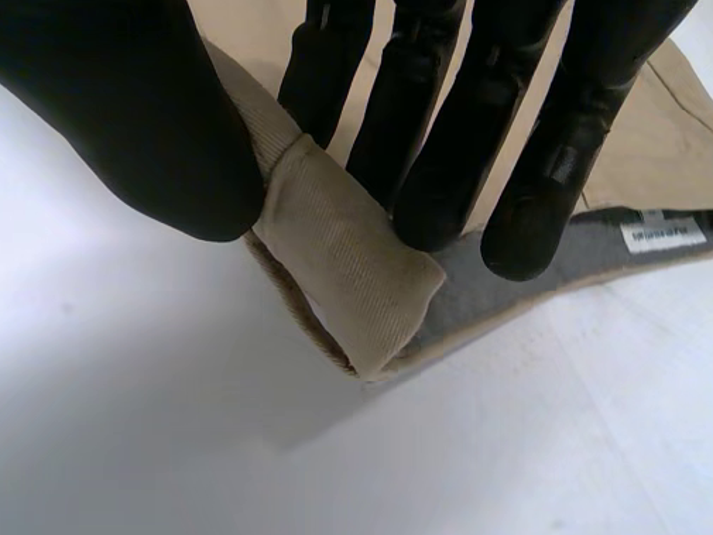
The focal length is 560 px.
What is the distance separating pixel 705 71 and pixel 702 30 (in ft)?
0.213

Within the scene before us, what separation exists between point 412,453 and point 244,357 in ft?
0.219

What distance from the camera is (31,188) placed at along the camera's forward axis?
174 millimetres

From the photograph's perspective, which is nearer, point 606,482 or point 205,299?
point 205,299

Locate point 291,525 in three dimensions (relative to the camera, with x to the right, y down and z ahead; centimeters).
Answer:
(-1.9, 7.7, 16.5)

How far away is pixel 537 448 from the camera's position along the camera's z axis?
0.216 m

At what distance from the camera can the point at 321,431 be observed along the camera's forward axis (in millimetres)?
182

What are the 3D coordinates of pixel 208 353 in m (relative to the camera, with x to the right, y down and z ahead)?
(-0.047, 0.027, 0.176)

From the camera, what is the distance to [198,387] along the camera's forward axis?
6.70 inches

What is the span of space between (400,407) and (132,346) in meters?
0.092

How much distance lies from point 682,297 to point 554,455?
138 millimetres

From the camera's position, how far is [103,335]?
0.541 feet

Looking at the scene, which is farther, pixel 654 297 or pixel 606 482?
pixel 654 297

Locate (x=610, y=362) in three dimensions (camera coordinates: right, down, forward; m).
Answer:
(0.115, 0.043, 0.253)

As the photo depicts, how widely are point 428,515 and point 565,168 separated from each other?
0.127 meters

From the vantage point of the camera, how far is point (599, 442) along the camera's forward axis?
0.757 ft

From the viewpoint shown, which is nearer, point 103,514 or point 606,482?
point 103,514

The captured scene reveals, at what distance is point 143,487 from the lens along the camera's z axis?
0.153 m

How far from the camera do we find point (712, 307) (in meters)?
0.305

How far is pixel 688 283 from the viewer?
1.003 ft

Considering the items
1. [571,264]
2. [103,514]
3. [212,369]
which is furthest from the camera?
[571,264]

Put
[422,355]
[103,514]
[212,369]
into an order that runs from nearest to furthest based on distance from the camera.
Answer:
[103,514]
[212,369]
[422,355]

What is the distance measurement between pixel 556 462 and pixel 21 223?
0.681 feet
